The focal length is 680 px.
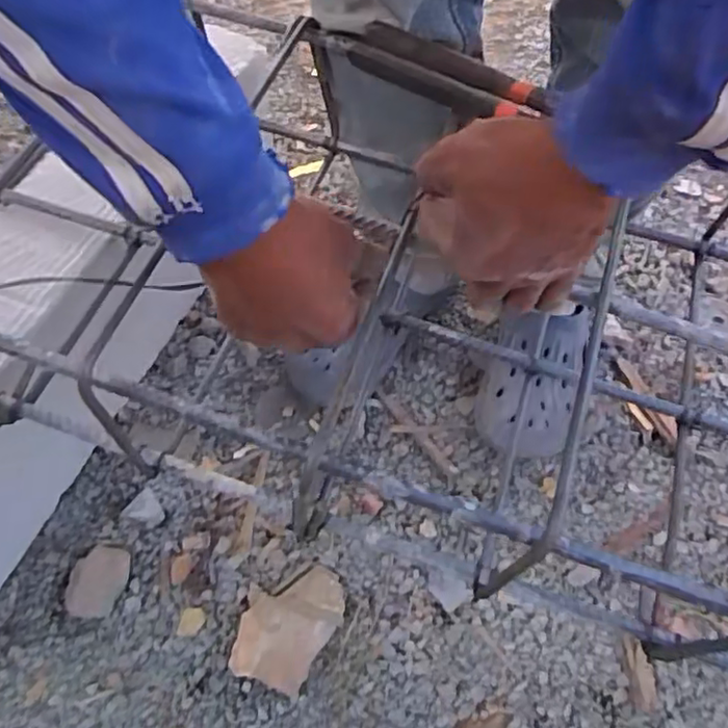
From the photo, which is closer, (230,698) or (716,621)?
(230,698)

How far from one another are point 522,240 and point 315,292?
0.358ft

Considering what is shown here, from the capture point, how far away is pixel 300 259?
1.158 feet

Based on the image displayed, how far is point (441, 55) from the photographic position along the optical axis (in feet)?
1.526

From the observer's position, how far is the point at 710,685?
0.592 m

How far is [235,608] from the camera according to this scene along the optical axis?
0.582 m

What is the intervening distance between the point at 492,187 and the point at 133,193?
15.7cm

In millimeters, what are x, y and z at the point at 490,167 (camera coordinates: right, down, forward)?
(57, -89, 306)

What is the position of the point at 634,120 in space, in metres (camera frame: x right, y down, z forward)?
(0.101, -0.091, 0.252)

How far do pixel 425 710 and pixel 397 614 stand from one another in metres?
0.078

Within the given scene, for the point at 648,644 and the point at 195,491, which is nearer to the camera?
the point at 648,644

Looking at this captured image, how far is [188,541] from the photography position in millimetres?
614

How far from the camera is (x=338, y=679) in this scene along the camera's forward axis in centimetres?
56.3

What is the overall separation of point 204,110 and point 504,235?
14.5 centimetres

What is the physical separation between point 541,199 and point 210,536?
0.452 metres

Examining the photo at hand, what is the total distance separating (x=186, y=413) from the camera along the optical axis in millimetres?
355

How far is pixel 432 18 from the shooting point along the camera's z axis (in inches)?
19.48

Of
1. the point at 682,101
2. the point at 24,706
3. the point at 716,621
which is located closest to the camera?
the point at 682,101

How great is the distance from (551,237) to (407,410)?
40.3cm

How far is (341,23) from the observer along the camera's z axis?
0.512 m

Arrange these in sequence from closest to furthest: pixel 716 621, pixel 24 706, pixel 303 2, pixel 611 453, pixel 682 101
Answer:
1. pixel 682 101
2. pixel 24 706
3. pixel 716 621
4. pixel 611 453
5. pixel 303 2

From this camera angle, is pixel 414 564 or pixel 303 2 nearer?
pixel 414 564

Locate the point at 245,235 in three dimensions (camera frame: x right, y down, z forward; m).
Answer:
(-0.053, -0.058, 0.305)
